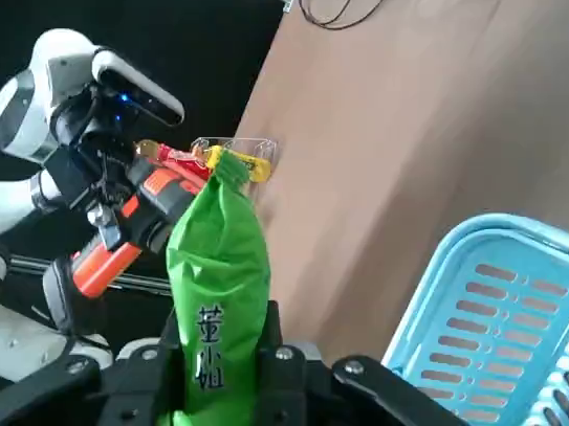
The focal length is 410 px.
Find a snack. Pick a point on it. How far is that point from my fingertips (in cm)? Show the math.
Where the fingertips would meet: pixel (228, 318), depth ≈ 15.6 cm
Snack: pixel (216, 269), depth ≈ 11.9 cm
Ahead = object depth - fingertip depth = 11.9 - 15.6 = -3.7 cm
Right of the fingertips ≈ -0.2 cm
Down from the fingertips ≈ -2.7 cm
Total distance = √(ahead² + right² + down²) = √((-3.7)² + (-0.2)² + (-2.7)²) = 4.6 cm
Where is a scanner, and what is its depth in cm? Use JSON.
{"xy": [129, 227], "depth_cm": 37.5}
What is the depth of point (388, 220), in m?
0.68
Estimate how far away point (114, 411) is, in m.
0.08
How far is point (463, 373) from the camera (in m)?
0.40
